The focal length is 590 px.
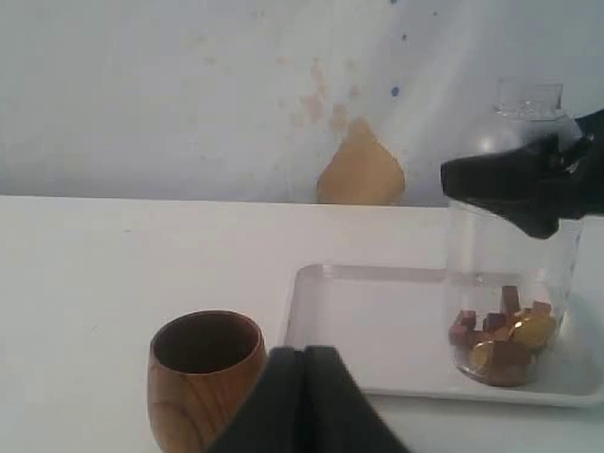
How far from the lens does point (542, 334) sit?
408 mm

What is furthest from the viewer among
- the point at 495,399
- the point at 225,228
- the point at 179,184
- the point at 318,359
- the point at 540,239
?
the point at 179,184

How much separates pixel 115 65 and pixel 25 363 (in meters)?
0.405

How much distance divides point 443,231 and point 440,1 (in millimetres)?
257

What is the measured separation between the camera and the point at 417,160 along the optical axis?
2.440ft

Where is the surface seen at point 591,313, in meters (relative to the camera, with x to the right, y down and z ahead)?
(0.250, 0.075, 0.520)

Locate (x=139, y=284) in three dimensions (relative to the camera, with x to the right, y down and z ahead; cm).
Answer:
(-15.4, 5.5, 56.1)

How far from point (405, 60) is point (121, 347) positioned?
1.491ft

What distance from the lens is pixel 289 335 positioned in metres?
0.480

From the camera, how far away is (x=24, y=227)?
2.209 ft

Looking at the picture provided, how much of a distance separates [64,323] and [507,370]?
0.354 metres

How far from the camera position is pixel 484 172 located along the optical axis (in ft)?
1.169

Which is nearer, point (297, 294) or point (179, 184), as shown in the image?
point (297, 294)

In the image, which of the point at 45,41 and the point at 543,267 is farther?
the point at 45,41

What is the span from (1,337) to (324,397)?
466mm

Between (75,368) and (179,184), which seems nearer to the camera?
(75,368)

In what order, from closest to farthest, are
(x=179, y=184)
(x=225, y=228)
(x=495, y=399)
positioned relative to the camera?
(x=495, y=399) < (x=225, y=228) < (x=179, y=184)

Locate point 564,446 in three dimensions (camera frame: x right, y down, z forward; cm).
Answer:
(16.5, 13.8, 37.9)

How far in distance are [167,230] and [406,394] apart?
1.169 ft

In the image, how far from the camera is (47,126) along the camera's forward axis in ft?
2.508

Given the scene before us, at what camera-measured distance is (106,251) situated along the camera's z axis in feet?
2.042

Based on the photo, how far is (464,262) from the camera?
1.343ft

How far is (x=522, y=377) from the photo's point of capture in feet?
1.383
